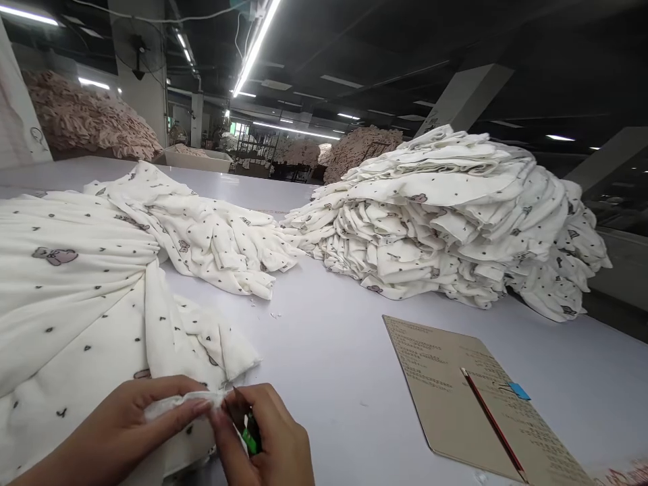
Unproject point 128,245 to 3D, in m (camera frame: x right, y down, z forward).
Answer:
(-0.384, 0.008, 0.333)

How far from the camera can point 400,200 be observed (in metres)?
0.657

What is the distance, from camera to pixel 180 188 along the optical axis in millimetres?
543

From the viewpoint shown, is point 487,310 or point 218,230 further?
point 487,310

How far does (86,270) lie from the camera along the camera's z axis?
0.246 meters

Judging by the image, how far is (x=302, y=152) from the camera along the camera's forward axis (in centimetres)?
579.7

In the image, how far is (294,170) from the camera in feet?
20.490

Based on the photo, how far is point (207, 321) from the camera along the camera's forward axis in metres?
0.353

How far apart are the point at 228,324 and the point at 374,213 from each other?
21.25 inches

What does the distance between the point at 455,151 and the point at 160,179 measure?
81.4 centimetres

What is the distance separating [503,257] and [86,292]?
93.6cm

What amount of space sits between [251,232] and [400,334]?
1.716ft

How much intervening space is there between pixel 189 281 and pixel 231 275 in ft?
0.374

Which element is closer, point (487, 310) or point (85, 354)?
point (85, 354)

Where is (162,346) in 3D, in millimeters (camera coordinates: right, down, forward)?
(-194, 173, 218)

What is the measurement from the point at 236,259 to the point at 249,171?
5.686 meters

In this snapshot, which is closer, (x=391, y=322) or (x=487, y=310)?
(x=391, y=322)

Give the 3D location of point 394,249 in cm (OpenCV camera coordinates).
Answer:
(18.6, 2.5, 69.2)

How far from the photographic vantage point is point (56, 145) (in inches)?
60.10

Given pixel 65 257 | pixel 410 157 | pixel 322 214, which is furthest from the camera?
pixel 322 214

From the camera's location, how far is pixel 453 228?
0.626m

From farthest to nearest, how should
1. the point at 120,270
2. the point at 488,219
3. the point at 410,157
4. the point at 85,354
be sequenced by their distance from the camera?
the point at 410,157 > the point at 488,219 > the point at 120,270 > the point at 85,354

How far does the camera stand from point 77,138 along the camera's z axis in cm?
162.8
